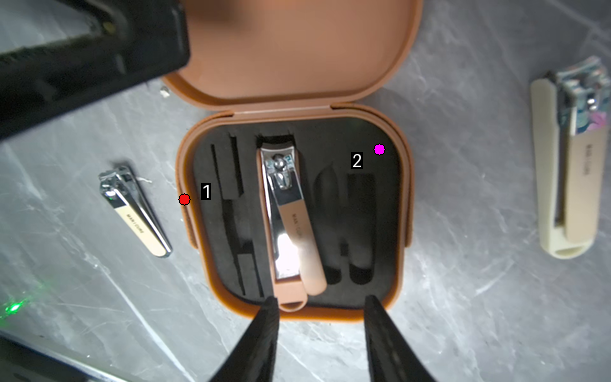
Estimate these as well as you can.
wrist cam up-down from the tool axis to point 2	up 58 mm
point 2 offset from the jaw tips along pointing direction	35 mm
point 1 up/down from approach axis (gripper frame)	up 31 mm
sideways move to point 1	left 68 mm
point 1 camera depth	115 mm
